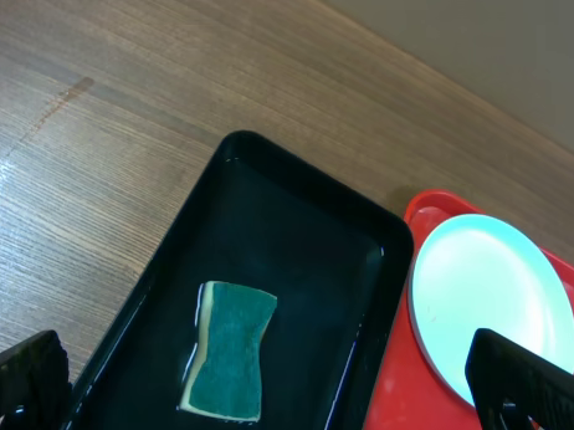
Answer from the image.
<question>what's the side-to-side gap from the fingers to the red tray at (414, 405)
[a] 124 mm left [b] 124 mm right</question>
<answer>[b]</answer>
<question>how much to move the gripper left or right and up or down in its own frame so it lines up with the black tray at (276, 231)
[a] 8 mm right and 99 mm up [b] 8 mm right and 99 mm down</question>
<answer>[b]</answer>
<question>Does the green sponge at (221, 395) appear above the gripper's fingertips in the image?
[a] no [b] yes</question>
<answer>[a]</answer>
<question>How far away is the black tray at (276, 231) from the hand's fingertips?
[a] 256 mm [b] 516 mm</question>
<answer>[a]</answer>
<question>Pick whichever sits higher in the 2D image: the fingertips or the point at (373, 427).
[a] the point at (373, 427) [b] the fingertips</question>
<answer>[b]</answer>
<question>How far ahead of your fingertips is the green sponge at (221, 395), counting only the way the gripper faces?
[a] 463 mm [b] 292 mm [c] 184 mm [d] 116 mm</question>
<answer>[d]</answer>
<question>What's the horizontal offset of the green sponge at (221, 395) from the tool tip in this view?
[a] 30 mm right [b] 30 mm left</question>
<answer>[b]</answer>
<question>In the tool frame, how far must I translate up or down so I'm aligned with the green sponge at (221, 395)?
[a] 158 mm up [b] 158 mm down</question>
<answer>[b]</answer>
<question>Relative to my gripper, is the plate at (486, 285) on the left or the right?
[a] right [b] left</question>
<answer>[a]</answer>
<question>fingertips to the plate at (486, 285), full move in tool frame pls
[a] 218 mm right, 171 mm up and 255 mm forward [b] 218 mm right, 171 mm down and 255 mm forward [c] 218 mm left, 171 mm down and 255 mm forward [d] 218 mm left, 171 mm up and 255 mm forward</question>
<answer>[b]</answer>
